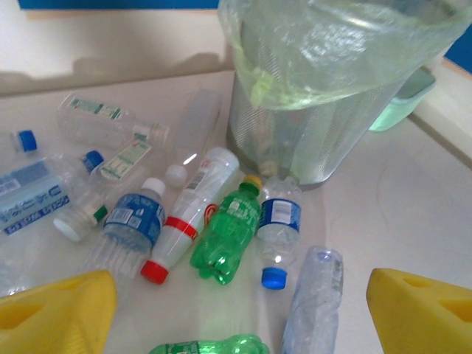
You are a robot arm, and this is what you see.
Which horizontal direction in the camera image points from the round blue cap at (274,276) toward the white bottle at (194,206): right or left? Return JSON.
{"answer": "left"}

If someone named the wrong side of the round blue cap at (274,276) for the white bottle at (194,206) from the camera's view, which side would a correction say: right or left? Return JSON.
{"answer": "left"}

